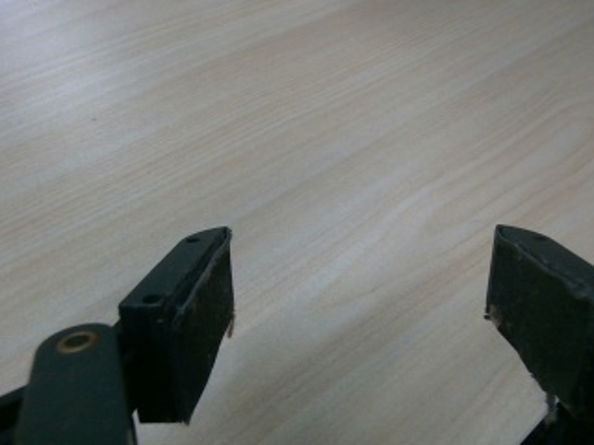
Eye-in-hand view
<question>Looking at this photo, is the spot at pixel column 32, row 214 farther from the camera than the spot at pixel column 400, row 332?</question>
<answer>yes</answer>
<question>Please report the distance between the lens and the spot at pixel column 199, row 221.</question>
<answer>Looks like 0.147 meters.</answer>
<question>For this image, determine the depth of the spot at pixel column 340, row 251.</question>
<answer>Depth: 0.141 meters.</answer>
